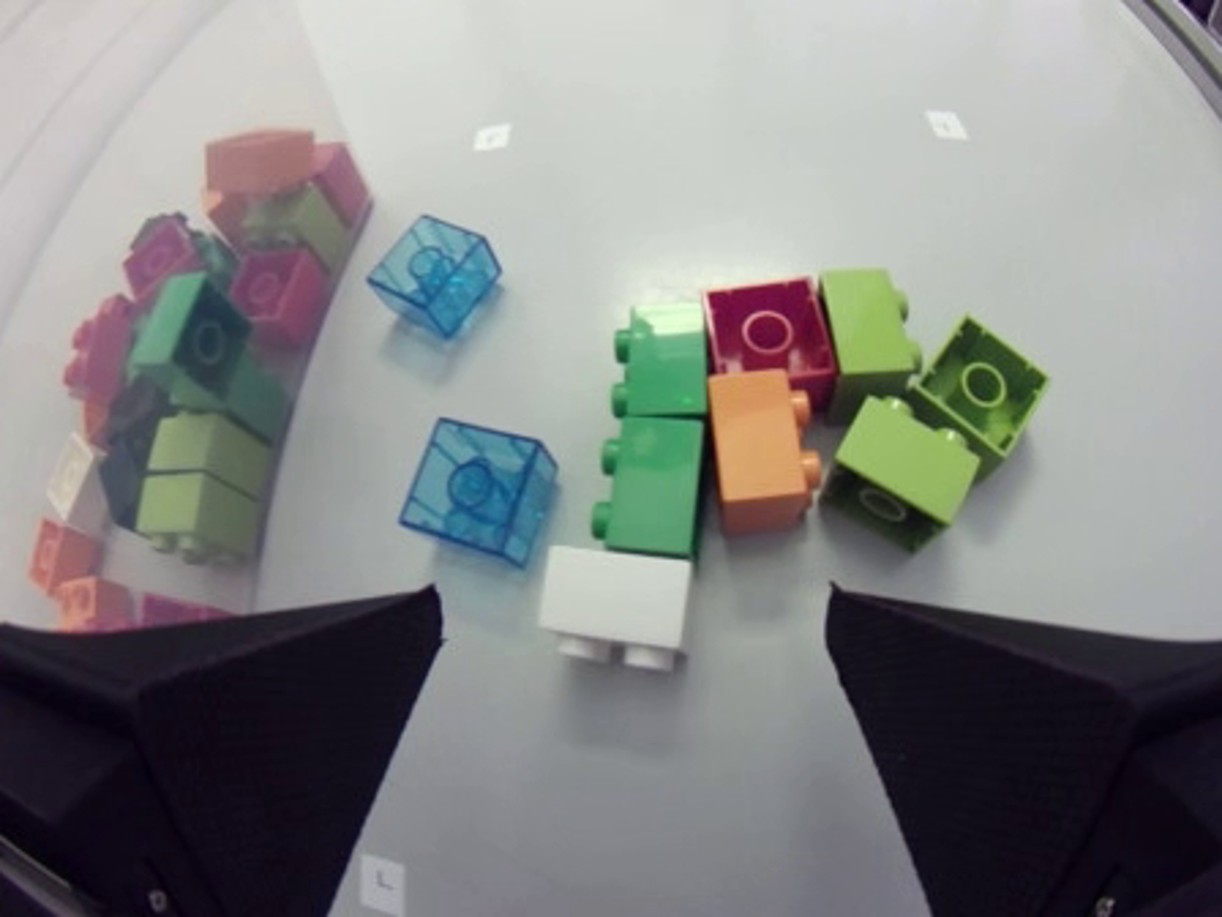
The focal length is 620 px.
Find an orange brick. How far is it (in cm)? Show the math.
Location: (770, 473)
Edge pixels: (717, 455), (801, 447)
Size in the image = √((801 − 717)² + (455 − 447)²) = 84 px
Actual size ≈ 1.9 cm
Distance = focal length × actual size / size in the image = 620 × 1.9 / 84 = 14.0 cm
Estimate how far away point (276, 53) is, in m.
0.151
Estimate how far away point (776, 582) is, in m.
0.156
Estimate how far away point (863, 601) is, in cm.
9.9
